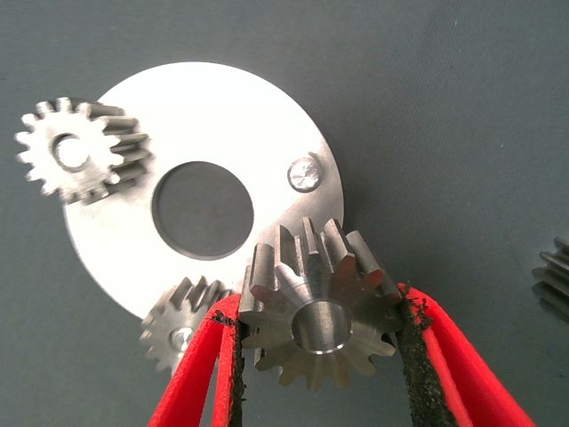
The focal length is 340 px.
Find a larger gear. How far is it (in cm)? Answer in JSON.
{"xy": [318, 298], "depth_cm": 8.0}
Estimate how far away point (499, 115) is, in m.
0.162
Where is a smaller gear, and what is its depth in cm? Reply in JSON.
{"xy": [172, 320], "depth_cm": 15.1}
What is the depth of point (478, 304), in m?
0.186
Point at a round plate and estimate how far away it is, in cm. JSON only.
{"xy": [218, 115], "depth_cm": 15.3}
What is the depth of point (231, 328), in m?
0.079
